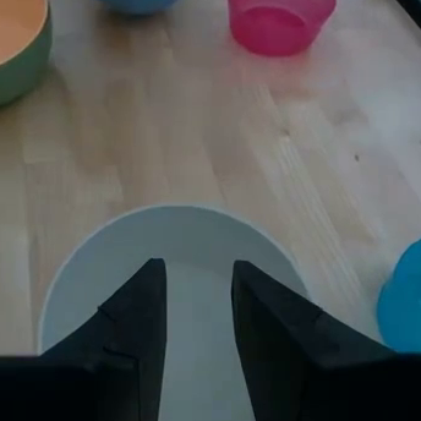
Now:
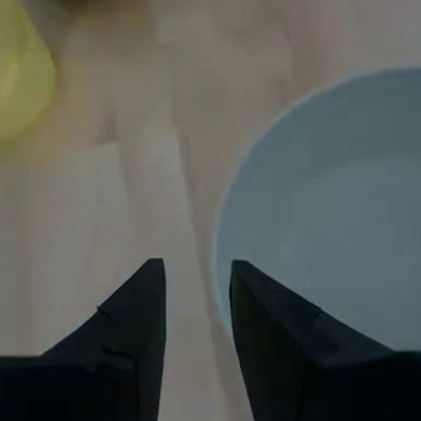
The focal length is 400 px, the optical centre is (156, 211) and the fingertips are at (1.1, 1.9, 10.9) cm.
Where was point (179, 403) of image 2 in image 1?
out of view
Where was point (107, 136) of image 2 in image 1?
out of view
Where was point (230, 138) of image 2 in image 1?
[71, 243]
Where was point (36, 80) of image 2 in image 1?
out of view
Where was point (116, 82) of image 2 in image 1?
out of view
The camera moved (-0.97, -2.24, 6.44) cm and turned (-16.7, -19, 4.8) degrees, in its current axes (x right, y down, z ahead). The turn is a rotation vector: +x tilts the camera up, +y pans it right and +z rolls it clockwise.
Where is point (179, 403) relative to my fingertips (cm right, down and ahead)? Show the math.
In image 1: out of view, so can't triangulate
Estimated depth ~ 24.1 cm
Right of the camera = (x - centre x) * depth / focal length = (179 - 156) * 24.1 / 400 = 1.4 cm
Down from the camera = (y - centre y) * depth / focal length = (403 - 211) * 24.1 / 400 = 11.6 cm
From the fingertips = (right, down, depth) - fingertips = (1.4, 11.6, 24.1) - (1.1, 1.9, 10.9) = (0.3, 9.7, 13.2) cm
Would the fingertips close on that exact spot? no
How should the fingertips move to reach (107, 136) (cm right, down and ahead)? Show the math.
In image 1: out of view, so can't triangulate
Estimated depth ~ 30.1 cm
Right of the camera = (x - centre x) * depth / focal length = (107 - 156) * 30.1 / 400 = -3.7 cm
Down from the camera = (y - centre y) * depth / focal length = (136 - 211) * 30.1 / 400 = -5.6 cm
From the fingertips = (right, down, depth) - fingertips = (-3.7, -5.6, 30.1) - (1.1, 1.9, 10.9) = (-4.8, -7.5, 19.2) cm
Would the fingertips close on that exact spot? no
